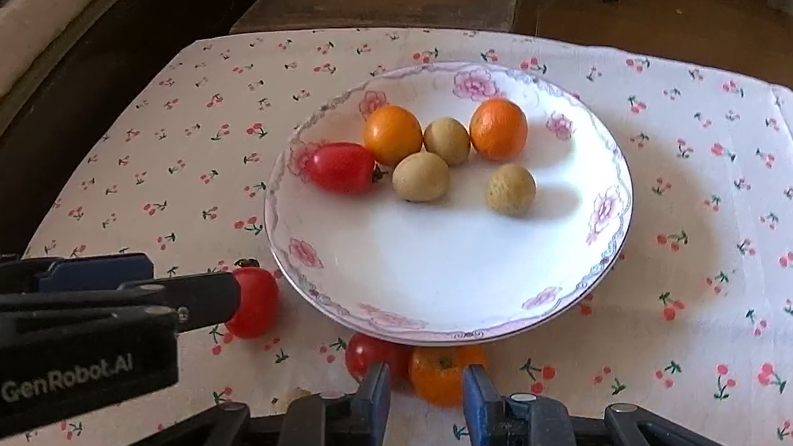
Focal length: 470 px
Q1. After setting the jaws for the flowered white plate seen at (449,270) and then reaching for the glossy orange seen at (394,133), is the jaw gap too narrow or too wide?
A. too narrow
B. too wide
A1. B

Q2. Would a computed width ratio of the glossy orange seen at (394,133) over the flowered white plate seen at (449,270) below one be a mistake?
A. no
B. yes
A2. A

